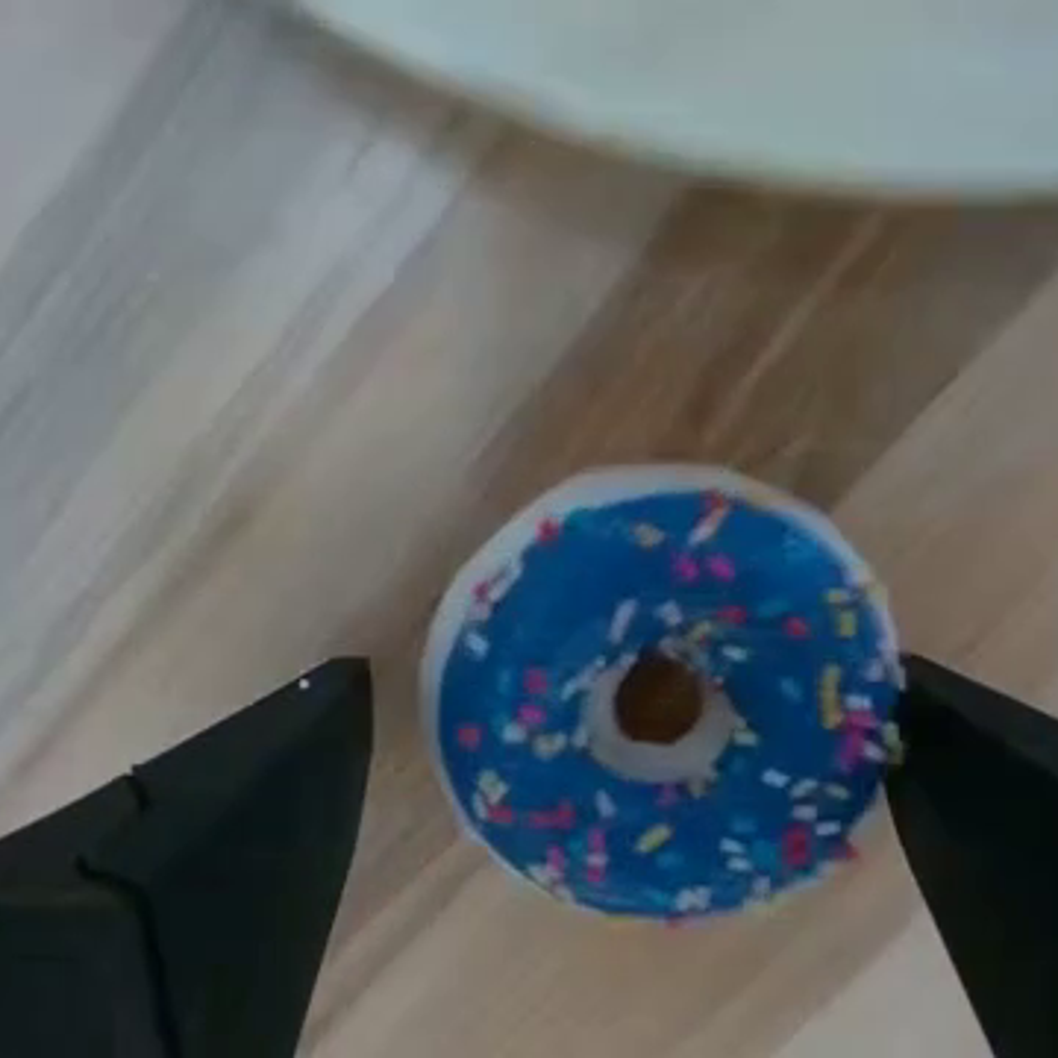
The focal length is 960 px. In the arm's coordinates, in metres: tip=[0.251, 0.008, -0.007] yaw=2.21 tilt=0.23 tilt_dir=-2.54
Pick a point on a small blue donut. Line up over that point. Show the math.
Small blue donut: pixel (659, 733)
Going straight down, the gripper lands at: (629, 704)
Offset right in the picture ≈ 0.001 m
Offset up in the picture ≈ 0.000 m
Picture right, in the arm's axes = (cos(yaw), sin(yaw)) = (cos(2.21), sin(2.21)) = (-0.597, 0.803)
Picture up, in the arm's axes = (-sin(yaw), cos(yaw)) = (-0.803, -0.597)
Move = offset right × picture right + offset up × picture up = 0.001 × (-0.597, 0.803) + 0.000 × (-0.803, -0.597) = (-0.001, 0.001) m
Goal = tip + move = (0.251, 0.008) + (-0.001, 0.001) = (0.250, 0.009) m
Distance to move = √((-0.001)² + 0.001²) = 0.001 m
Lined up already (within 0.02 m)? 0.001 < 0.02, so yes
